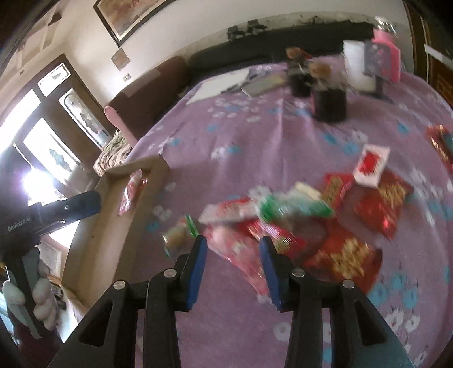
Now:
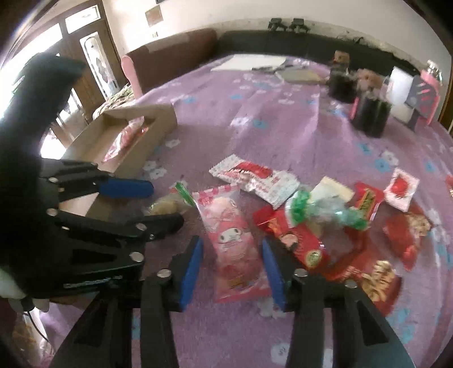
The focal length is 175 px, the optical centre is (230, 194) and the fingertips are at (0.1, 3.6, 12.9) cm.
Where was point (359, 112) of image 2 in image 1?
[318, 106]
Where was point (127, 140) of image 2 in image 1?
[133, 193]
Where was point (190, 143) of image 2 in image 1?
[184, 183]
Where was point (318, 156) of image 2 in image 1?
[286, 164]
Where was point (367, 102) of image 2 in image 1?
[322, 94]
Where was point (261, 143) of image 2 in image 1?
[239, 167]
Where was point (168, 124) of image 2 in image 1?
[162, 171]
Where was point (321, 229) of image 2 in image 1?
[293, 225]
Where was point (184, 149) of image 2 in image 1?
[180, 189]
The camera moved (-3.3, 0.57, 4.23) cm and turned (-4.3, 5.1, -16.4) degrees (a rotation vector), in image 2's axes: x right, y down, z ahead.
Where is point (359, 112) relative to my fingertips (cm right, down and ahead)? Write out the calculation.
In image 1: (318, 106)
Lens distortion: too large to triangulate
Depth by eye ~ 16.9 cm
Right of the camera ~ 17.5 cm
Down from the camera ~ -11.1 cm
From the fingertips = (right, down, depth) - fingertips = (17.5, -11.1, 16.9) - (0.1, 3.6, 12.9) = (17.4, -14.7, 4.0) cm
Is that point where the fingertips would close? no
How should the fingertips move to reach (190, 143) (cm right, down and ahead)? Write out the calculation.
In image 1: (184, 183)
Lens distortion: small
With the camera's turn undone = (184, 183) rotated by (4.3, -5.1, 16.4) degrees = (174, 154)
Disparity in x = 174 - 190 = -16 px
Pixels from centre = 174 - 230 = -56 px
Depth = (focal length * move right - pixels from centre * move ahead) / disparity = (175 * (-3.3) - (-56) * 4.23) / (-16) = (-577.5 - (-236.88)) / (-16) = -340.62 / (-16) = 21.3 cm
Right of the camera ~ -5.1 cm
Down from the camera ~ -6.5 cm
From the fingertips = (right, down, depth) - fingertips = (-5.1, -6.5, 21.3) - (0.1, 3.6, 12.9) = (-5.2, -10.1, 8.4) cm
Is that point where the fingertips would close? no
